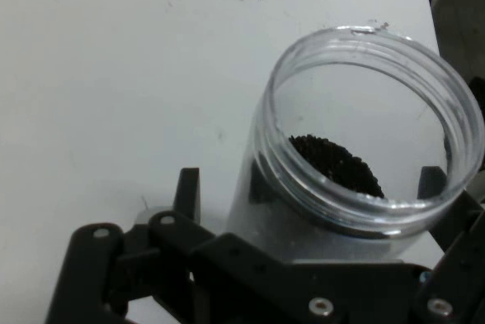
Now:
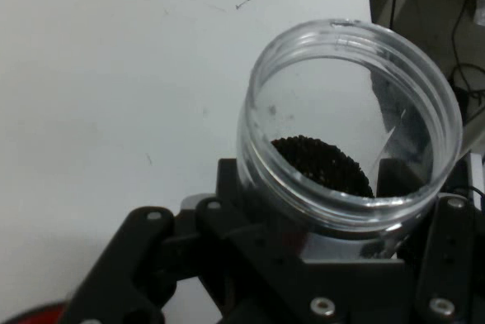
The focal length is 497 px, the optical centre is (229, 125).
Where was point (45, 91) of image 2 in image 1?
[9, 108]
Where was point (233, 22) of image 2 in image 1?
[254, 15]
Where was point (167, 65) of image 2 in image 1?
[170, 72]
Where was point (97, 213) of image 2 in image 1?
hidden
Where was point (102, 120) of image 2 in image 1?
[82, 147]
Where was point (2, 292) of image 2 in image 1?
out of view
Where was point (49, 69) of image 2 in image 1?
[15, 78]
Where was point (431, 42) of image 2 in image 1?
[470, 38]
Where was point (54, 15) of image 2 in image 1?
[25, 9]
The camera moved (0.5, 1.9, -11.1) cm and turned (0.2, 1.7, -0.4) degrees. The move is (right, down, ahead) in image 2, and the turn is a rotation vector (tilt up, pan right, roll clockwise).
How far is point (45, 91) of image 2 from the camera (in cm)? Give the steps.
In image 1: (9, 108)
Lens distortion: small
With the camera's turn undone = (9, 108) rotated by (-0.2, -1.7, 0.4) degrees = (-9, 108)
Parallax in x = -9 - 45 = -54 px
Pixels from centre = -9 - 229 = -238 px
Depth = (focal length · move right - pixels from centre · move ahead) / parallax = (497 · 0.5 - (-238) · (-11.1)) / (-54) = (248.5 - 2641.8) / (-54) = -2393.3 / (-54) = 44.3 cm
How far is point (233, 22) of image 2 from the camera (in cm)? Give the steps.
In image 1: (254, 15)
Lens distortion: small
With the camera's turn undone = (254, 15) rotated by (-0.2, -1.7, 0.4) degrees = (240, 17)
Parallax in x = 240 - 233 = 7 px, too small to triangulate
Estimated depth ≈ 51.4 cm
